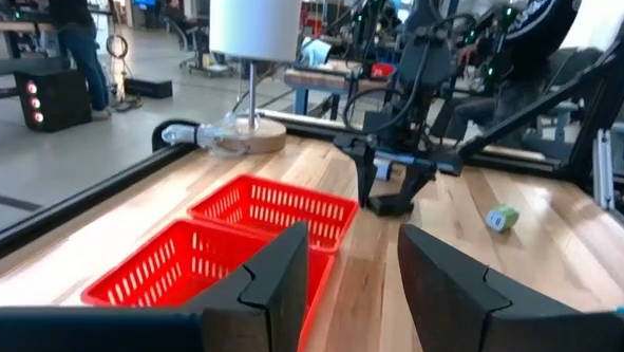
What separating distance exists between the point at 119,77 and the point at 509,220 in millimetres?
4377

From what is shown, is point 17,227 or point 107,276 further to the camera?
point 17,227

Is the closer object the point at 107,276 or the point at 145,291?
the point at 107,276

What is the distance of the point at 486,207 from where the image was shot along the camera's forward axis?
21.40 inches

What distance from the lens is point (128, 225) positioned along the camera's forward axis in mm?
414

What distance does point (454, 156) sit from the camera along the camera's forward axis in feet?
1.475

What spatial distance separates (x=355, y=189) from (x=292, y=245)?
483 mm

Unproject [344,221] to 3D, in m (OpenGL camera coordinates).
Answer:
(0.039, -0.054, -0.404)

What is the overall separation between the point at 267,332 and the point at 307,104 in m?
2.051

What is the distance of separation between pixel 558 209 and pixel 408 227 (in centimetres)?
60.5

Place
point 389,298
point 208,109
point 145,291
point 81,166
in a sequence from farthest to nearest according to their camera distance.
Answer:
point 208,109 → point 81,166 → point 389,298 → point 145,291

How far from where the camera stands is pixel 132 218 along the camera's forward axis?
429 mm

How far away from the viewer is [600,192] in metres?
0.608

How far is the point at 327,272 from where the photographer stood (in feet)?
0.918

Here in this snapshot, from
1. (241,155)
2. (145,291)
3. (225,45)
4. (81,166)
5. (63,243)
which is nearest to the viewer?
(145,291)

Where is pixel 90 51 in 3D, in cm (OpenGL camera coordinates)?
(-201.9, 113.5, -318.9)

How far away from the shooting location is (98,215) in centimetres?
43.0

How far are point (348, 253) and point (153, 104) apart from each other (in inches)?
169.64

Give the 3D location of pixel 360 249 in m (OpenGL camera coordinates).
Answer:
(0.059, -0.089, -0.409)

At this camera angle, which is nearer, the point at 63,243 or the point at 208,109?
the point at 63,243

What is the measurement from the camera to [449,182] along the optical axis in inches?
24.90

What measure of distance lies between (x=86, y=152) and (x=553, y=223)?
3.082 m

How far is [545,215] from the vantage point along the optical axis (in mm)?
539
